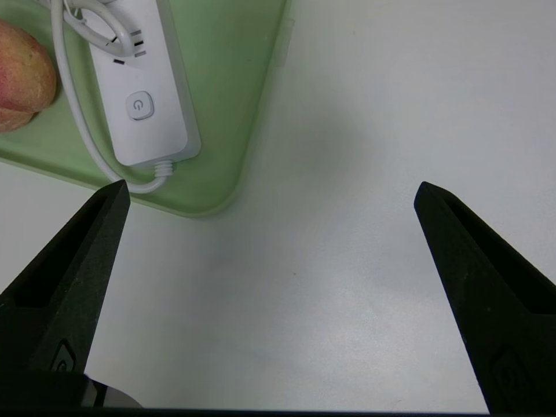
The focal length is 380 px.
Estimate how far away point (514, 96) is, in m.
0.218
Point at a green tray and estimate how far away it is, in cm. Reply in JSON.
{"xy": [226, 28], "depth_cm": 24.5}
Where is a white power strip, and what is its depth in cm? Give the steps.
Position in the image: (149, 109)
Edge pixels: (100, 91), (184, 72)
Size in the image = sqrt((184 - 100)**2 + (91 - 72)**2) = 86 px
True size ~ 5.3 cm
Depth = focal length * true size / size in the image = 380 * 5.3 / 86 = 23.4 cm
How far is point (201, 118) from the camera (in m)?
0.252
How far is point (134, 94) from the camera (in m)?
0.225
